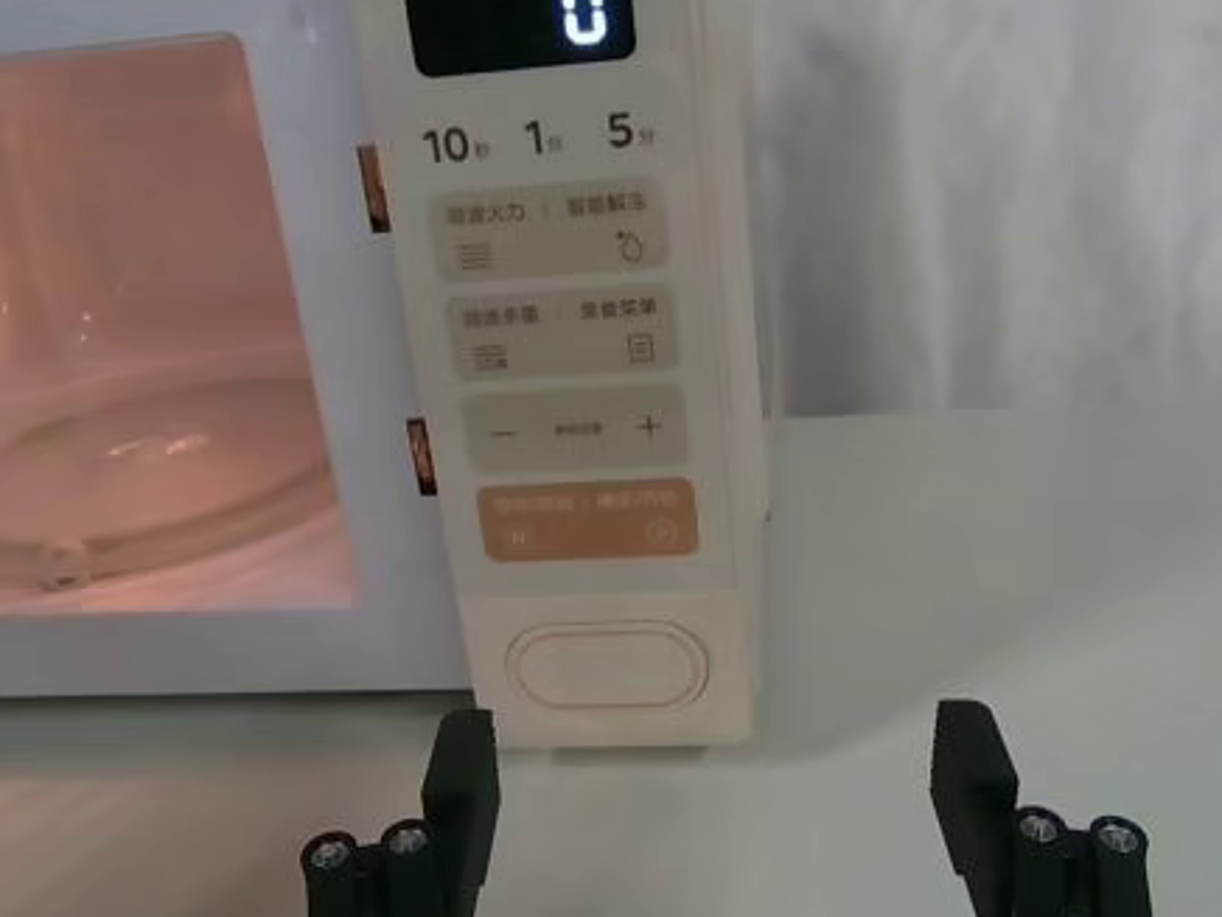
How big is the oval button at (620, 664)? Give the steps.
True size: about 5.8 cm
Endpoints: (505, 669), (707, 662)
Size in the image = sqrt((707 - 505)^2 + (669 - 662)^2) = 202 px
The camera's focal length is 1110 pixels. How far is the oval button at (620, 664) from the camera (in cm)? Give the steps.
Depth = focal length * true size / size in the image = 1110 * 5.8 / 202 = 31.9 cm
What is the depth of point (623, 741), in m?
0.323
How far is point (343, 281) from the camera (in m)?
0.282
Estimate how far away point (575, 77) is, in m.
0.258
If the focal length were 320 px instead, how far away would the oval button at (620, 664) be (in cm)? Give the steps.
Depth = focal length * true size / size in the image = 320 * 5.8 / 202 = 9.2 cm
